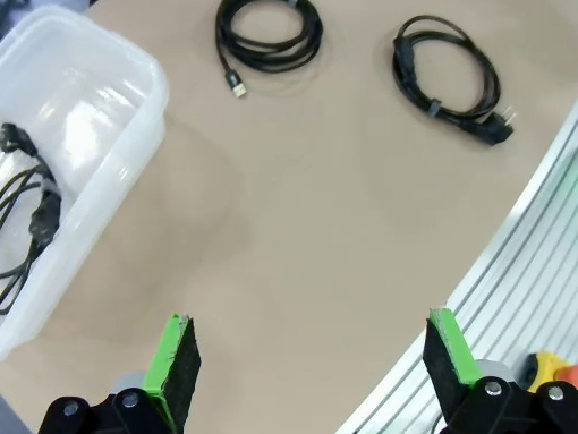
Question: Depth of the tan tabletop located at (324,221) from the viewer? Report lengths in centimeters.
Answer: 44.2 cm.

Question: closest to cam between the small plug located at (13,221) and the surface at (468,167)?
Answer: The small plug located at (13,221).

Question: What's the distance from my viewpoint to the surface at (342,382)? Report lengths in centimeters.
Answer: The camera is 40.9 cm from the surface at (342,382).

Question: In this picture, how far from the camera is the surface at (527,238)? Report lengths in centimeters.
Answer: It's 61.6 cm away.

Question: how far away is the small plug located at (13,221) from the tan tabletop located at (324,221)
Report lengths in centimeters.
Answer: It's about 36.3 cm.

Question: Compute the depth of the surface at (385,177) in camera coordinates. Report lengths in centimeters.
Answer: 45.7 cm from the camera.

